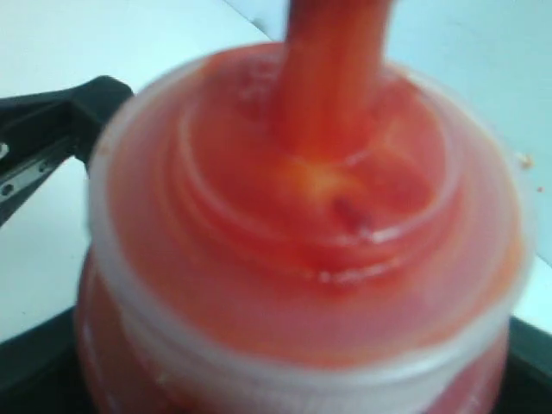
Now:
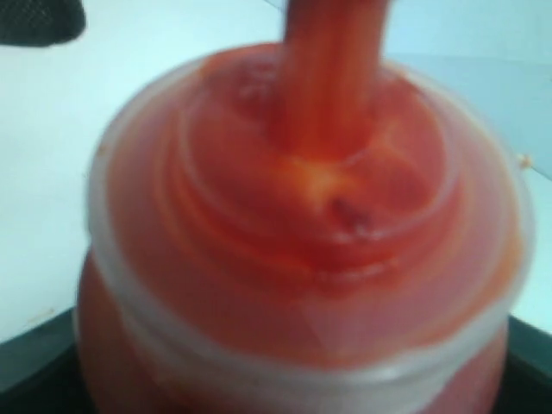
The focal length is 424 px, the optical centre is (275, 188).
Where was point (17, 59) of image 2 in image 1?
[69, 76]
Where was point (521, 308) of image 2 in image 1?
hidden
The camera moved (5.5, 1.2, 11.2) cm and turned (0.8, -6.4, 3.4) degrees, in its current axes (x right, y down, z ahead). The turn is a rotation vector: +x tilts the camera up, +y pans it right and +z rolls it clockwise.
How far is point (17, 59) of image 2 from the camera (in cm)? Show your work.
Same point in image 1: (69, 76)
Lens distortion: small
Corrected for the turn = (69, 76) rotated by (-0.8, 6.4, -3.4) degrees = (120, 98)
Parallax in x = 120 - 17 = 103 px
Pixels from centre = 120 - 275 = -155 px
Depth = (focal length * move right - pixels from centre * move ahead) / parallax = (424 * 5.5 - (-155) * 11.2) / 103 = (2332 - (-1736)) / 103 = 4068 / 103 = 39.5 cm
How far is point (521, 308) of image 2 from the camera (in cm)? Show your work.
Same point in image 1: hidden, so can't triangulate
Estimated depth ≈ 25.7 cm
